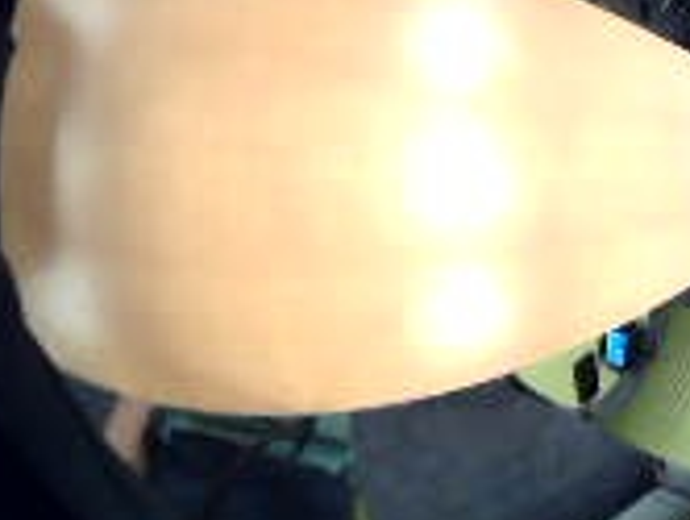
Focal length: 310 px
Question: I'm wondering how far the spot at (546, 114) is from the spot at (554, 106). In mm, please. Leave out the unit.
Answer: 18

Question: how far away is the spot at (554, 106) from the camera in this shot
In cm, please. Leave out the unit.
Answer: 25.8

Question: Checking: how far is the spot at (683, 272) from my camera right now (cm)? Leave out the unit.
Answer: 34.2

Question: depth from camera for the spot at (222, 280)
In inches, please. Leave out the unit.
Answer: 10.5

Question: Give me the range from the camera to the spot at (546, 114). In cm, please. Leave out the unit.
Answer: 25.9

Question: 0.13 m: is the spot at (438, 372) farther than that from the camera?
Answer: yes

